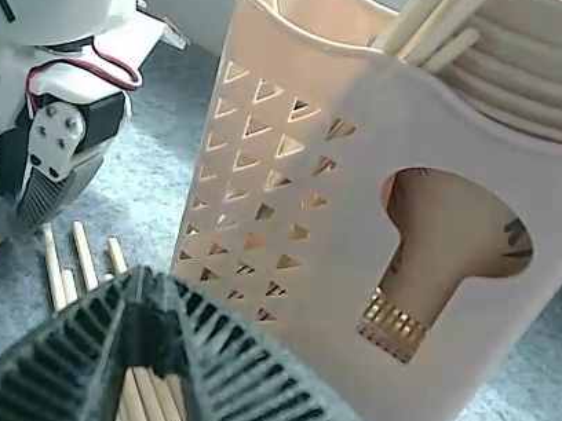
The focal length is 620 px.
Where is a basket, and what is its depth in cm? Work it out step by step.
Location: (316, 194)
Opposite edges: (210, 110), (530, 323)
Size in the image = √((530 − 210)² + (323 − 110)²) = 384 px
Physical size ≈ 13.4 cm
Depth = focal length × physical size ÷ size in the image = 620 × 13.4 ÷ 384 = 21.6 cm
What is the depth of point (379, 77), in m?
0.198
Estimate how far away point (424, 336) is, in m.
0.222
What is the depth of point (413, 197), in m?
0.212
